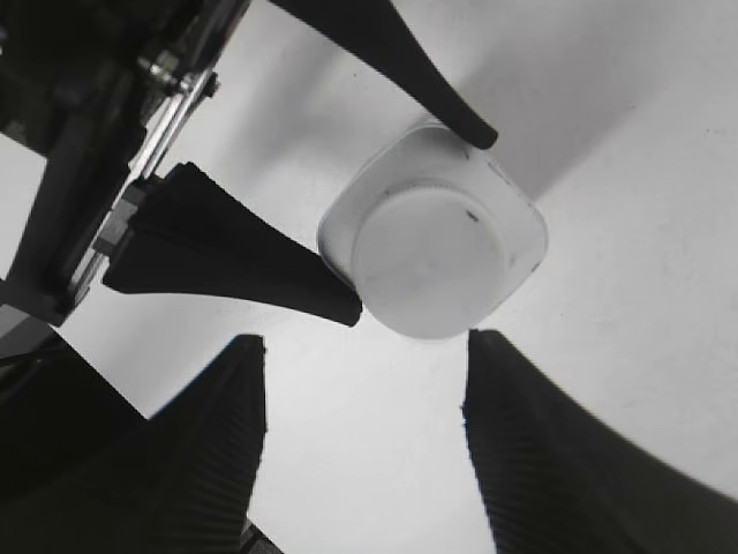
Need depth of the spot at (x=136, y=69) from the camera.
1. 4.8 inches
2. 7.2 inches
1
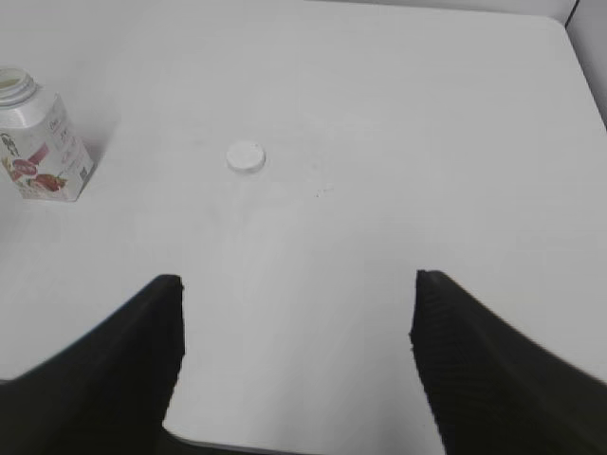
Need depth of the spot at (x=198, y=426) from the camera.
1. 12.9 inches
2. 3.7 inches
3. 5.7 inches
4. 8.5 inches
1
